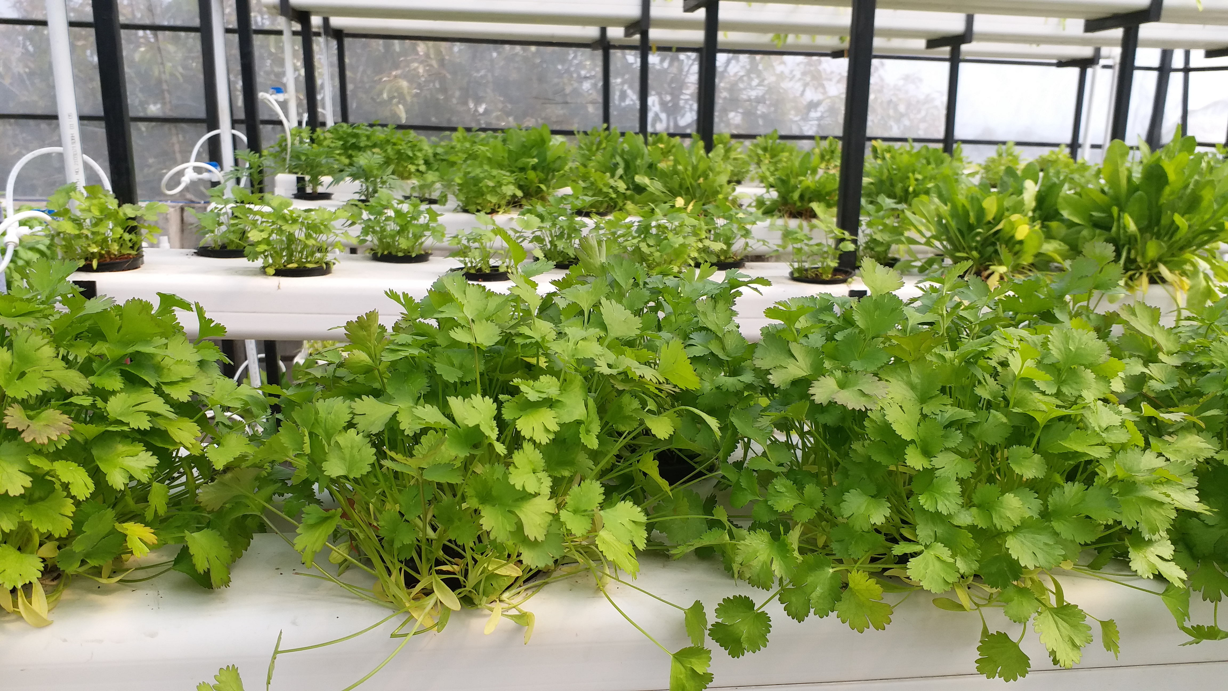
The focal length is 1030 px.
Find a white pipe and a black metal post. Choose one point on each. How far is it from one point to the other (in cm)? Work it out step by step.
White pipe: pixel (289, 68), depth ≈ 388.1 cm
Black metal post: pixel (308, 71), depth ≈ 421.8 cm
Gap in the image plane ≈ 8.0 cm
Depth gap = 421.8 − 388.1 = 33.7 cm
Straight-line distance = √(gap in the image plane² + depth gap²) = √(8.0² + 33.7²) = 34.6 cm
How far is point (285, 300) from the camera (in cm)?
223.3
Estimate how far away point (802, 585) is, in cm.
128.9
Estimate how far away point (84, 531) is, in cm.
129.5
